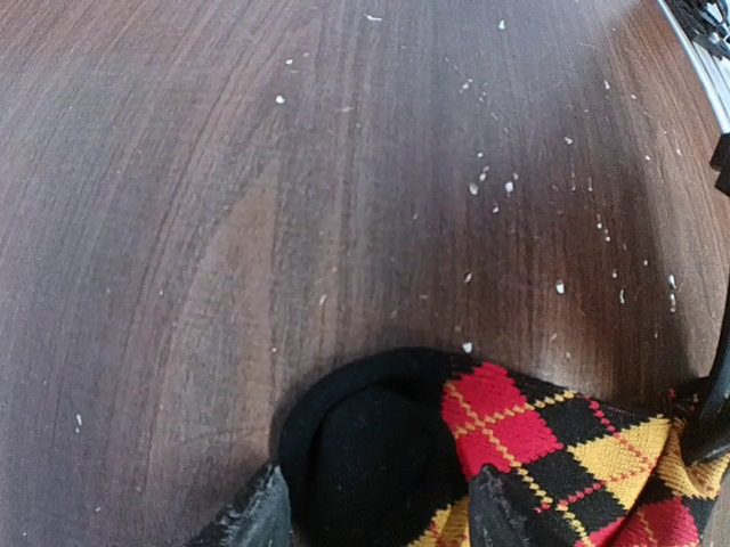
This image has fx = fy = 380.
How far off are the gripper fingertips from the argyle sock at (386, 443)? Measure in mm. -> 12
